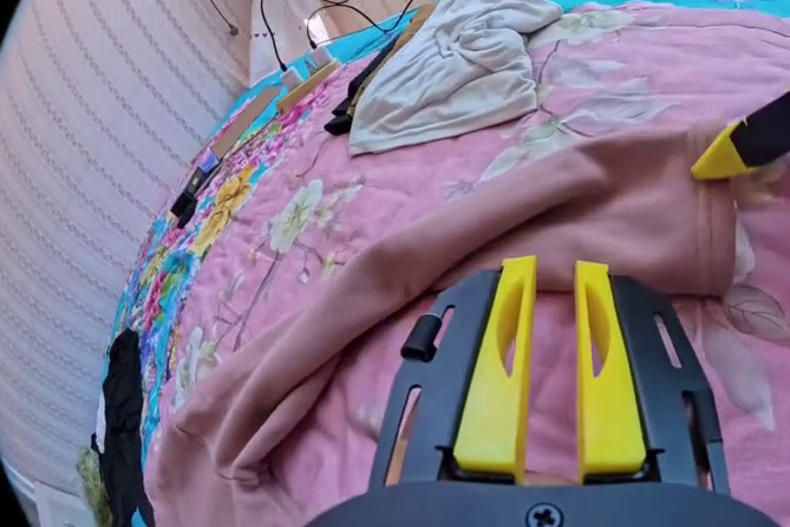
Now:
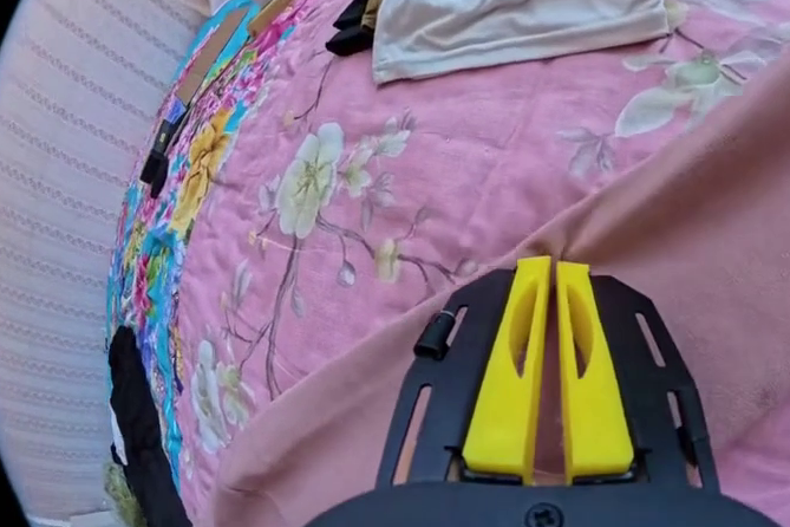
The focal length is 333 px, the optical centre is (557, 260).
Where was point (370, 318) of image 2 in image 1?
[308, 302]
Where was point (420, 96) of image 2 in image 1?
[375, 163]
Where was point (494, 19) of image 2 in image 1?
[426, 111]
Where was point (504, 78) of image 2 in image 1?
[425, 151]
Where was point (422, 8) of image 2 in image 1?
[383, 104]
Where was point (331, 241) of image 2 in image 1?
[299, 254]
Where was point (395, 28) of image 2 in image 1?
[365, 118]
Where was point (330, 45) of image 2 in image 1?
[327, 127]
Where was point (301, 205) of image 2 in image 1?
[286, 231]
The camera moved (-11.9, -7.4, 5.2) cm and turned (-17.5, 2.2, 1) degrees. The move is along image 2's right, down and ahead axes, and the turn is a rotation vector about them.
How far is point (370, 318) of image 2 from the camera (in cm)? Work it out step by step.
Same point in image 1: (308, 302)
Lens distortion: too large to triangulate
Estimated depth ≈ 20.2 cm
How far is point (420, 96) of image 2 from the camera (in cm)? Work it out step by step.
Same point in image 1: (375, 163)
Lens distortion: too large to triangulate
Estimated depth ≈ 23.5 cm
